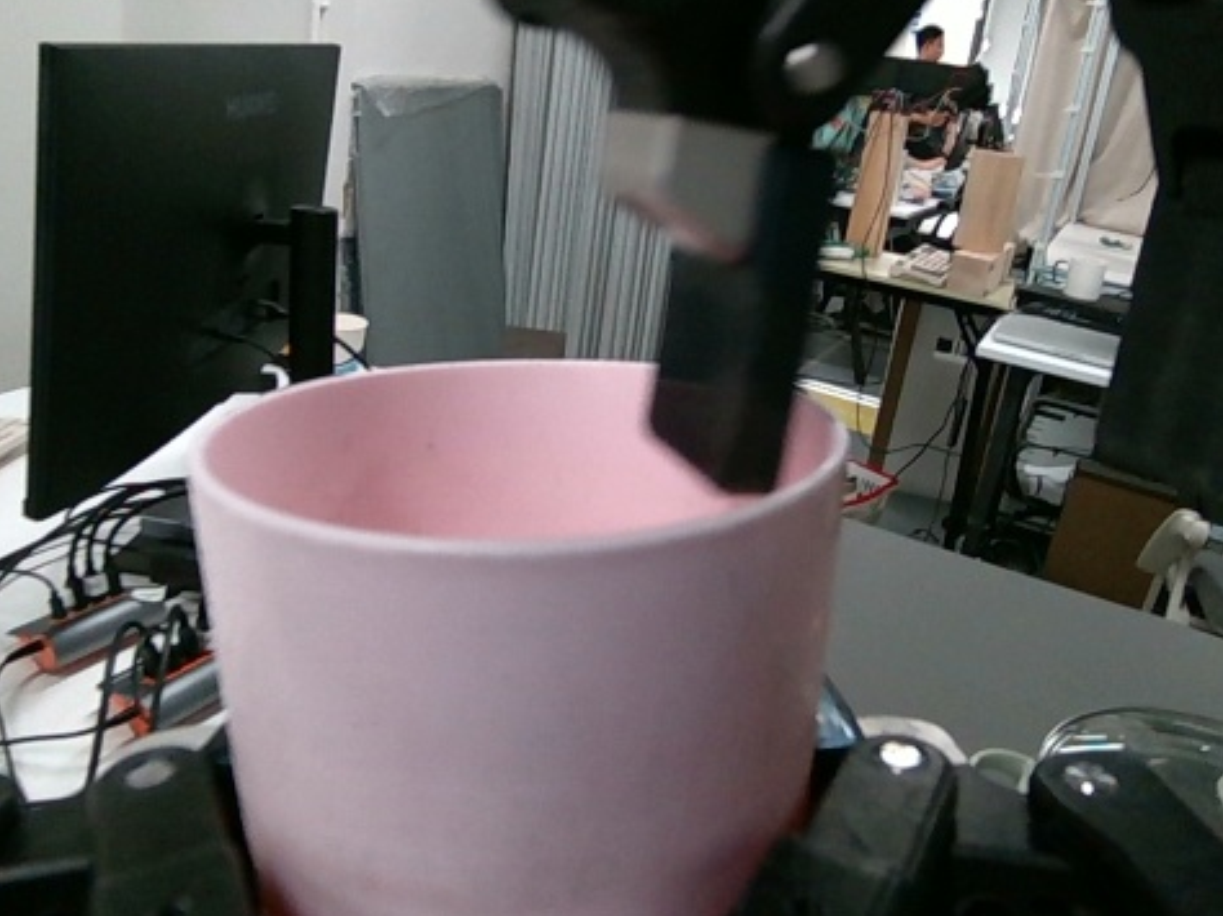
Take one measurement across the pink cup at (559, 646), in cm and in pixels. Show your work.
True span ≈ 5.9 cm
Edge pixels: (215, 646), (824, 646)
Span in pixels = 824 - 215 = 609 px
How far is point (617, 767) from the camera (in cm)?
8.4
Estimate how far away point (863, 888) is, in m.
0.085
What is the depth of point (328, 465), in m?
0.125
